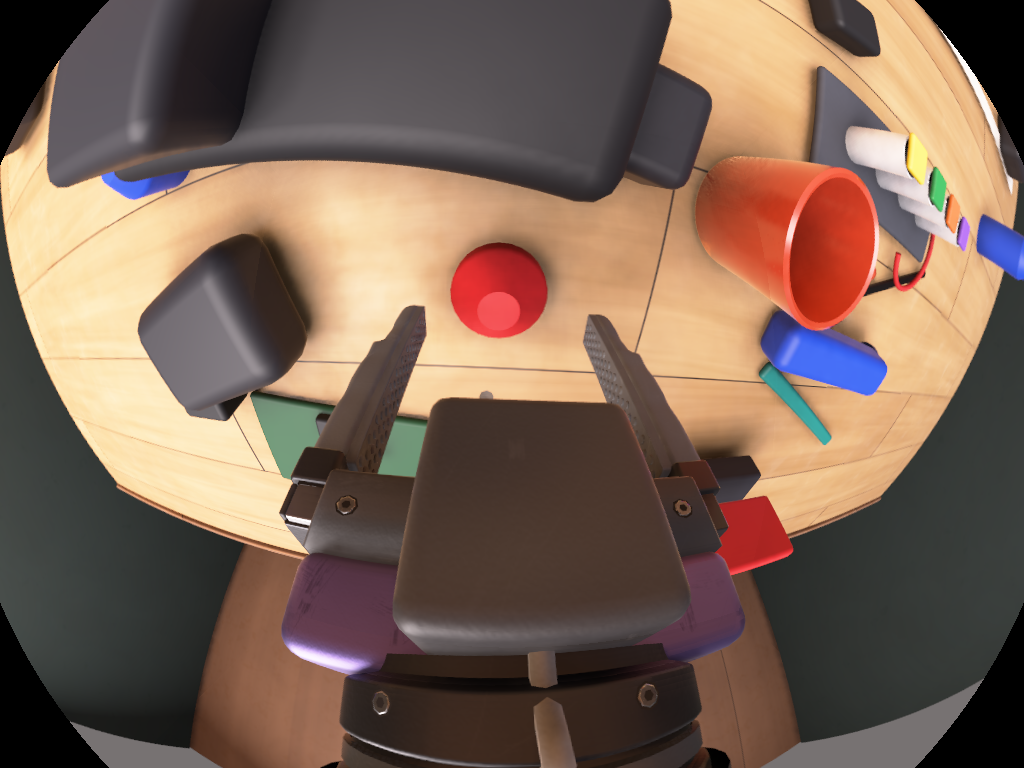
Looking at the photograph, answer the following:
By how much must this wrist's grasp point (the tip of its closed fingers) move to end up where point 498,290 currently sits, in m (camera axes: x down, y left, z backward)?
(-0.012, 0.003, 0.017)

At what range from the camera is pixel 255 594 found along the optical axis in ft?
4.41

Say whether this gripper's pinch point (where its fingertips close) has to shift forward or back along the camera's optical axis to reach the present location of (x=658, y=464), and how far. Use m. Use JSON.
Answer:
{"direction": "back", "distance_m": 0.080}

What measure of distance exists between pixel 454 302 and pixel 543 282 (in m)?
0.05

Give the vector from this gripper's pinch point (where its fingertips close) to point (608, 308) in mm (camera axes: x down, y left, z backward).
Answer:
(-15, -60, -25)

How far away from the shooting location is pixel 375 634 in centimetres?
3.7

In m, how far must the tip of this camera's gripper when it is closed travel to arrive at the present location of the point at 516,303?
0.02

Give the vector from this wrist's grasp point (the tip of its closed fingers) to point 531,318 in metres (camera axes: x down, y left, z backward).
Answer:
(-0.003, -0.013, -0.005)

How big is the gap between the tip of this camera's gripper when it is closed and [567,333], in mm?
50

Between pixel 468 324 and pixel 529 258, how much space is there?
0.154 ft

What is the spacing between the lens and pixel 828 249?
0.372ft

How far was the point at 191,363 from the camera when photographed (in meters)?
0.14

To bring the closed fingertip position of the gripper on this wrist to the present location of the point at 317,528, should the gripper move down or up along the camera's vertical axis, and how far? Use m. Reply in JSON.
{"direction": "down", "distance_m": 0.057}

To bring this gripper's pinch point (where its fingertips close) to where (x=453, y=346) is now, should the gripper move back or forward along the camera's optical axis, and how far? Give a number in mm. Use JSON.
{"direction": "forward", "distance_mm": 38}

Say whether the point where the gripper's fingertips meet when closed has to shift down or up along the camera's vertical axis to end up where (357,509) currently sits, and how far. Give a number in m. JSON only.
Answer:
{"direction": "down", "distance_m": 0.054}

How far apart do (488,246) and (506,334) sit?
0.154 ft

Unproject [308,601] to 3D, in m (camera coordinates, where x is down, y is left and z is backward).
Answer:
(0.035, 0.032, -0.039)

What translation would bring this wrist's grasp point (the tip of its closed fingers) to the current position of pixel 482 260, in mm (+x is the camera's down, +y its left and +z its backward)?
(-30, 12, 11)

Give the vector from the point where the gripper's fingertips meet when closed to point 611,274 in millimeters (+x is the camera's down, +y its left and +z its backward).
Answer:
(-32, -59, -12)

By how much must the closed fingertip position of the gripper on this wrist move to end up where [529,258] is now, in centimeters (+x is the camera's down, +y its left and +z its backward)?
(-3.3, -1.2, 0.6)
